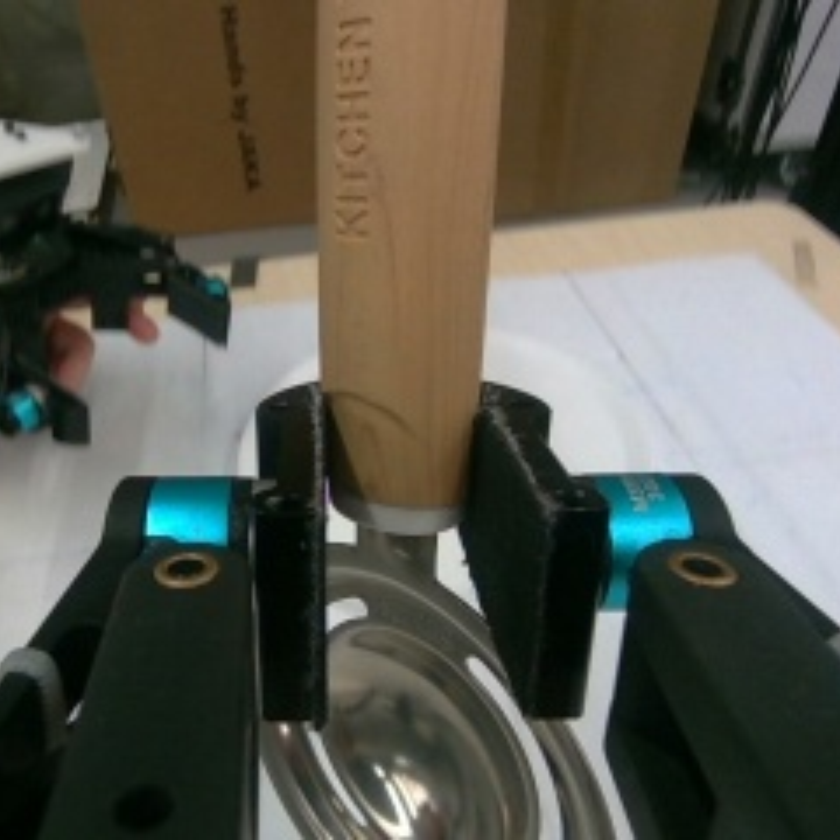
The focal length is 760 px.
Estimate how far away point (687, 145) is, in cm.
207.7
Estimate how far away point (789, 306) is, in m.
0.481
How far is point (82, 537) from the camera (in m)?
0.382
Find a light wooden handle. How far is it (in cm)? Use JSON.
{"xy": [407, 50], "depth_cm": 8.5}
